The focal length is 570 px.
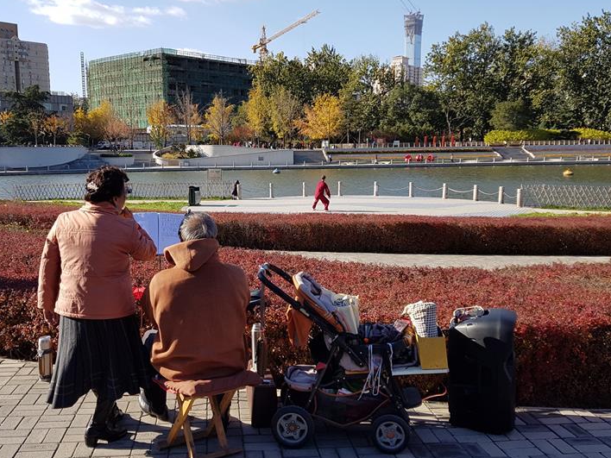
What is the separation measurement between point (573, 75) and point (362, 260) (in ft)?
221

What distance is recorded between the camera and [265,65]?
7780 centimetres

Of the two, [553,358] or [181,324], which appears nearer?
[181,324]

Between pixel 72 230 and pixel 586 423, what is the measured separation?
3879mm

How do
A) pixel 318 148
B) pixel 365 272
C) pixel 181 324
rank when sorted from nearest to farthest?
pixel 181 324 → pixel 365 272 → pixel 318 148

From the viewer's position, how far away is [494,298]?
204 inches

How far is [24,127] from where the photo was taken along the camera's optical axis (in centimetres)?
5771

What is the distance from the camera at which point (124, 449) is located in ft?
12.2

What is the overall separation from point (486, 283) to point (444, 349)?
8.01 feet

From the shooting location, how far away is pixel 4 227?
410 inches

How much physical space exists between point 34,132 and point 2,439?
6116cm

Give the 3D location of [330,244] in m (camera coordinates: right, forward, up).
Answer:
(0.55, 12.73, -0.35)

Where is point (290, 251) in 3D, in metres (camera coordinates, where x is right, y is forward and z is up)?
(-0.34, 12.65, -0.50)

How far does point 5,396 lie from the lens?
14.8 ft

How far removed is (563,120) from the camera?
229 ft

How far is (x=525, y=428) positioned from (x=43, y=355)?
344 cm

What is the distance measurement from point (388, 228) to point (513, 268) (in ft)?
16.8

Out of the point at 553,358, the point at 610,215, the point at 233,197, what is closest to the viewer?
the point at 553,358

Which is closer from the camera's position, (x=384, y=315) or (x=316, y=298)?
(x=316, y=298)

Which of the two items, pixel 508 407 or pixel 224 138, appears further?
pixel 224 138

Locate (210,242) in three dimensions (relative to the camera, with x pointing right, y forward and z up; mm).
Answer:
(-558, 3303, -80)

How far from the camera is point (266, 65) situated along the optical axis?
77797 mm

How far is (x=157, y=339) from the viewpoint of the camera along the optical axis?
12.0ft
